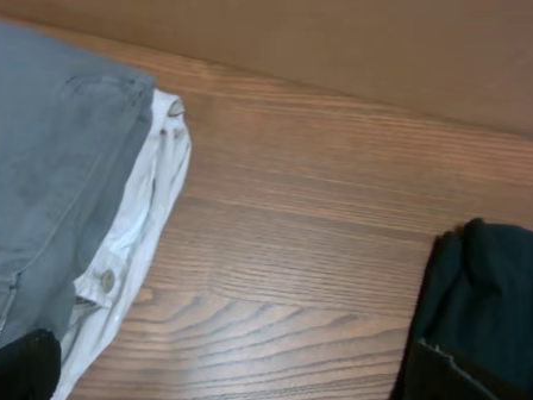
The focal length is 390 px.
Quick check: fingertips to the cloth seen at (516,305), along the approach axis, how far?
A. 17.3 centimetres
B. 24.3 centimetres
B. 24.3 centimetres

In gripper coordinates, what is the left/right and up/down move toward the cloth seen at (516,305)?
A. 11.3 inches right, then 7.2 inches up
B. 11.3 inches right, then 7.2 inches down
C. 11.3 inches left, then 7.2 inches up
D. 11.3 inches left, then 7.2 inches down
B. 11.3 inches right, then 7.2 inches down

